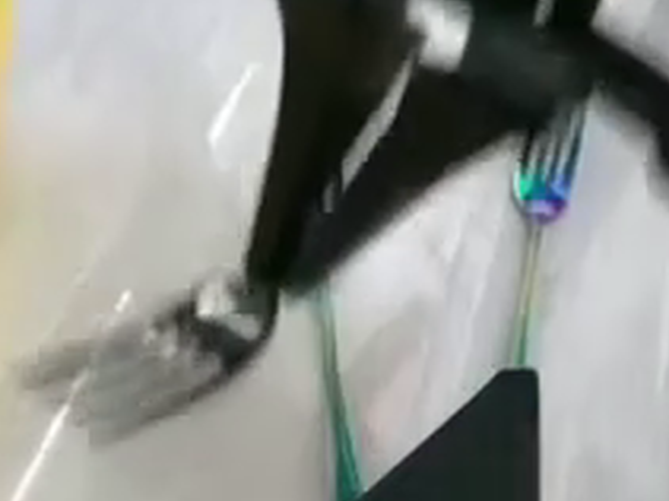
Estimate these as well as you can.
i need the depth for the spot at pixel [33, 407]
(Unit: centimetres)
Maybe 32.4 cm.

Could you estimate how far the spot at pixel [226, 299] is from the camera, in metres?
Looks like 0.263 m.

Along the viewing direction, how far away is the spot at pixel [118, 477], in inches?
Estimated at 12.4 in.

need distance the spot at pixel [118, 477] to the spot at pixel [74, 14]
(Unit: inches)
Around 7.4 in, point to point.

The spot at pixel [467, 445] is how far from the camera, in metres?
Depth: 0.084 m.

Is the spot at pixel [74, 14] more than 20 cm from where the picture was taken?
Yes

